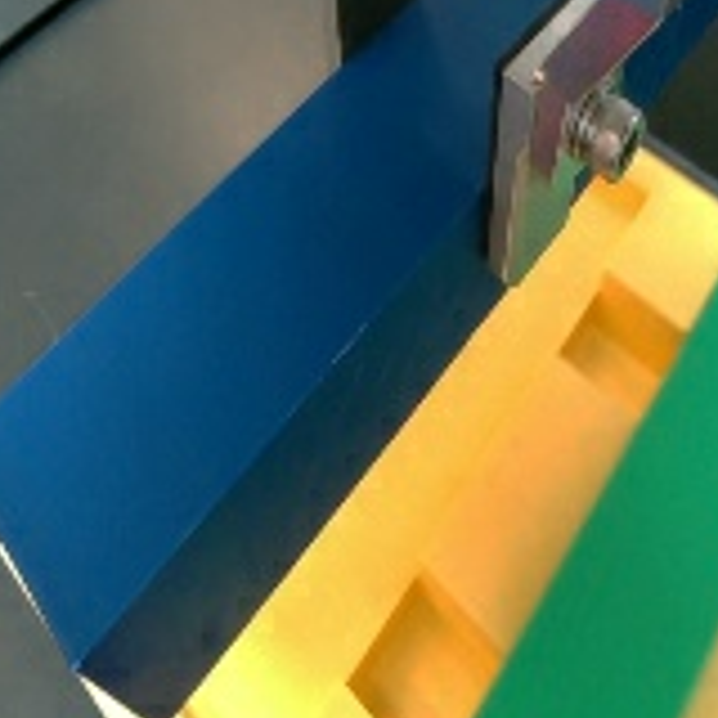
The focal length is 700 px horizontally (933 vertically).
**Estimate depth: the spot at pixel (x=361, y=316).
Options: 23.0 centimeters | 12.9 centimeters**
12.9 centimeters

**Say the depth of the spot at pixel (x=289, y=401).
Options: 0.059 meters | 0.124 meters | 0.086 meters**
0.124 meters

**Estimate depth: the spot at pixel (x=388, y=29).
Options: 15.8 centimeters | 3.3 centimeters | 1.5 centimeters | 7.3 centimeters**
15.8 centimeters

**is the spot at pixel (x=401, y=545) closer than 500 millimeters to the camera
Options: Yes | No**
Yes

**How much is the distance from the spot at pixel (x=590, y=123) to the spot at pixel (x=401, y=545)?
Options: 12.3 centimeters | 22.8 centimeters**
12.3 centimeters

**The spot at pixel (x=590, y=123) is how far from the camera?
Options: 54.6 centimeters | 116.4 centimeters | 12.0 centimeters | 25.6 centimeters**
12.0 centimeters

